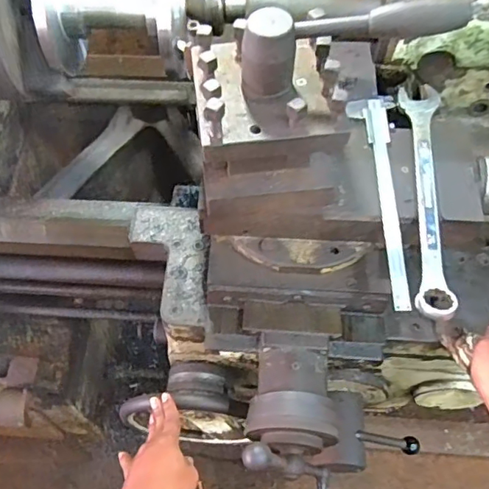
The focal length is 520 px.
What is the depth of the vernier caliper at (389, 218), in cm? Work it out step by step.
Opposite edges: (376, 98), (395, 311)
True size across the view ~ 23.8 cm
Apparent size = sqrt((395 - 376)**2 + (311 - 98)**2) = 214 px
Depth = focal length * true size / apparent size = 520 * 23.8 / 214 = 57.8 cm
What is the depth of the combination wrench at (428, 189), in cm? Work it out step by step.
Opposite edges: (420, 87), (438, 320)
True size across the view ~ 25.6 cm
Apparent size = sqrt((438 - 420)**2 + (320 - 87)**2) = 234 px
Depth = focal length * true size / apparent size = 520 * 25.6 / 234 = 56.9 cm
